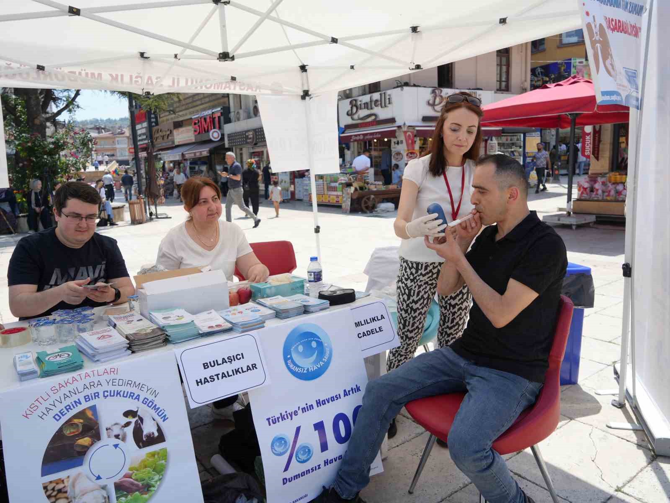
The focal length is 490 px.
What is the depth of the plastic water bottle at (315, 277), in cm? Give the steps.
Opposite edges: (315, 256), (315, 297)
Physical span ≈ 23.0 cm
Span in pixels = 297 - 256 = 41 px
Distance = focal length × physical span / span in pixels = 490 × 23.0 / 41 = 274.9 cm
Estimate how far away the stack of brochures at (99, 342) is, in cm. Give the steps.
Opposite edges: (79, 350), (126, 338)
Physical span ≈ 18.3 cm
Span in pixels = √((126 - 79)² + (350 - 338)²) = 49 px
Distance = focal length × physical span / span in pixels = 490 × 18.3 / 49 = 183.0 cm
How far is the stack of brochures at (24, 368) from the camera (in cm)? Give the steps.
Opposite edges: (23, 352), (29, 379)
Physical span ≈ 9.7 cm
Span in pixels = √((29 - 23)² + (379 - 352)²) = 28 px
Distance = focal length × physical span / span in pixels = 490 × 9.7 / 28 = 169.8 cm
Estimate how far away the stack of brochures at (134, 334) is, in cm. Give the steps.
Opposite edges: (108, 318), (166, 343)
Physical span ≈ 25.3 cm
Span in pixels = √((166 - 108)² + (343 - 318)²) = 63 px
Distance = focal length × physical span / span in pixels = 490 × 25.3 / 63 = 196.8 cm
